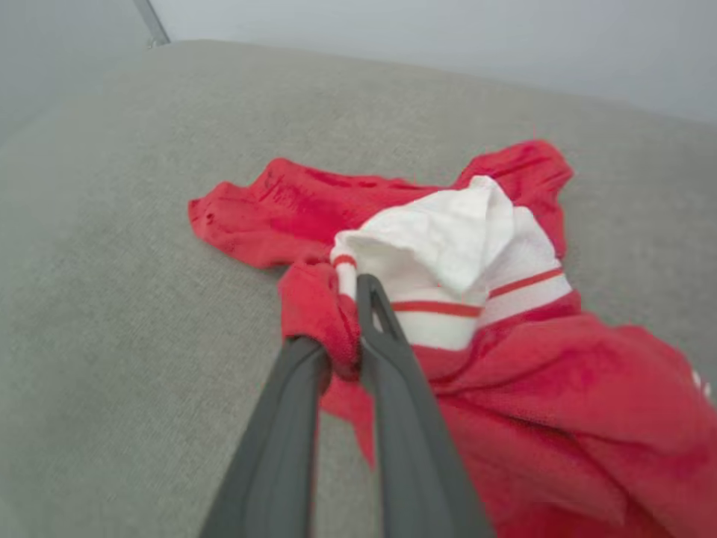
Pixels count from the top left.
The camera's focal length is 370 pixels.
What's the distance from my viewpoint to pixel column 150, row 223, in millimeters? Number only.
286
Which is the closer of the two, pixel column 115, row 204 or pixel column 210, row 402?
pixel column 210, row 402
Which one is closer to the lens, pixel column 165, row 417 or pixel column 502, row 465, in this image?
pixel column 502, row 465
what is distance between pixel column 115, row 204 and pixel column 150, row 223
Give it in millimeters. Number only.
51
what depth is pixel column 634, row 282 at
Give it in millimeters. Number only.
214
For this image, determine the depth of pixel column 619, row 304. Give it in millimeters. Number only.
207
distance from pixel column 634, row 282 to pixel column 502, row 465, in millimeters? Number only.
140
